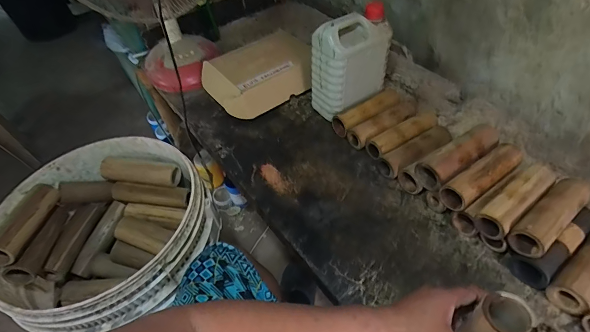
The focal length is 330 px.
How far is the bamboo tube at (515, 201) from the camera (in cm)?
57.5
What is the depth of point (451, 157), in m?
0.620
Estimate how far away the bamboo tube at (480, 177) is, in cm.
61.8
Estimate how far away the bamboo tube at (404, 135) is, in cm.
76.6
